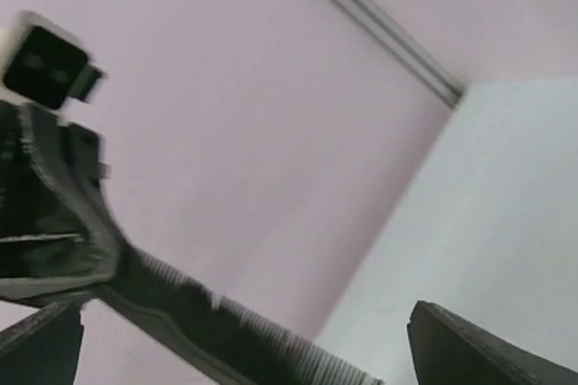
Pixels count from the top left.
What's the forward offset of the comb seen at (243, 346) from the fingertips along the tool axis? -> about 0.6 in
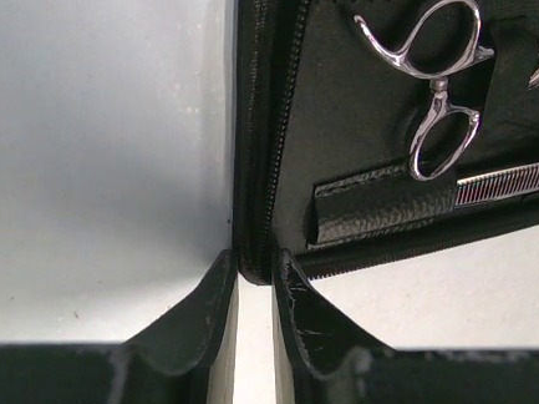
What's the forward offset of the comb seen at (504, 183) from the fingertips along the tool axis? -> about 1.2 in
